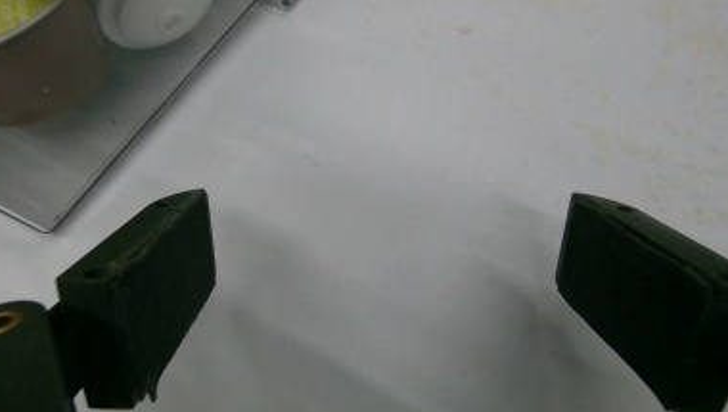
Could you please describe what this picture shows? Two dark gripper fingers are spread apart above a pale, lightly stained surface, with part of a tray holding a brownish container and a white round item at the upper left.
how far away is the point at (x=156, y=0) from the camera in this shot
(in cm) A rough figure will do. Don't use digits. twelve centimetres
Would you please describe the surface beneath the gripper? It is a plain whitish surface with some faint yellowish-brown stains.
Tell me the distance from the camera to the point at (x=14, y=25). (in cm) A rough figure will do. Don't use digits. nine centimetres
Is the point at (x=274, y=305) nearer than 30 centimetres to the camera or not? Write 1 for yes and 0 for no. 1
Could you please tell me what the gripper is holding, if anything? The gripper isn't holding anything; its fingers are open and the space between them is empty.
